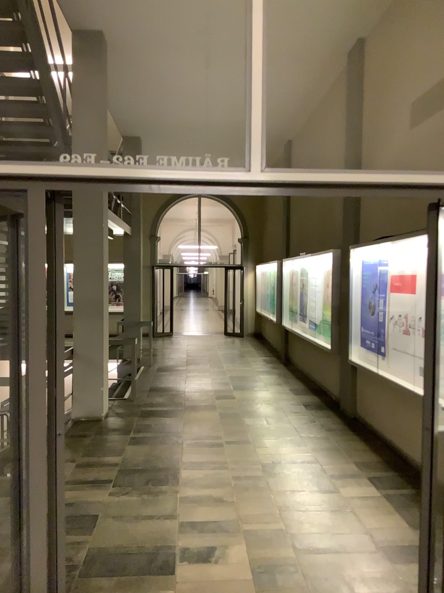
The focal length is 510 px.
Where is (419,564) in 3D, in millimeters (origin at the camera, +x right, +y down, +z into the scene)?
(938, 1272, 2417)

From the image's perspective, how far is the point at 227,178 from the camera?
200 cm

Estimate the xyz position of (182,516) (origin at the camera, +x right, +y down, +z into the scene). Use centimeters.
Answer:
(-29, 161, 373)

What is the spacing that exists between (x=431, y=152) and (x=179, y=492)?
3.67 meters

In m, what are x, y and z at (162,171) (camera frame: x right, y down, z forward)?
(-0.23, -0.48, 1.95)

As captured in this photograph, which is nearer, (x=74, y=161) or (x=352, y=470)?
(x=74, y=161)

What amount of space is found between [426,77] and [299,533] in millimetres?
3982

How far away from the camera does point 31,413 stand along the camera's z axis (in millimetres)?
2010

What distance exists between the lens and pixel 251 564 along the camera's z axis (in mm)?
3108

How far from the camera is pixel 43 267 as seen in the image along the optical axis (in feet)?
6.81

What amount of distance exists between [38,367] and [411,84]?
4364 mm

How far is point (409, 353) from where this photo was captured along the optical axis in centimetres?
468

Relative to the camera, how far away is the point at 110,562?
3119 mm

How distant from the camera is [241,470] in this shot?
15.0 ft

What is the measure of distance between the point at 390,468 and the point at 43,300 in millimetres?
3839

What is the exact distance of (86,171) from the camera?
194cm

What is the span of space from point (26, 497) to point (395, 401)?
3833 millimetres

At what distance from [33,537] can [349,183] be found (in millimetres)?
1880

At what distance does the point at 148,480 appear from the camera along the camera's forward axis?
4374 mm
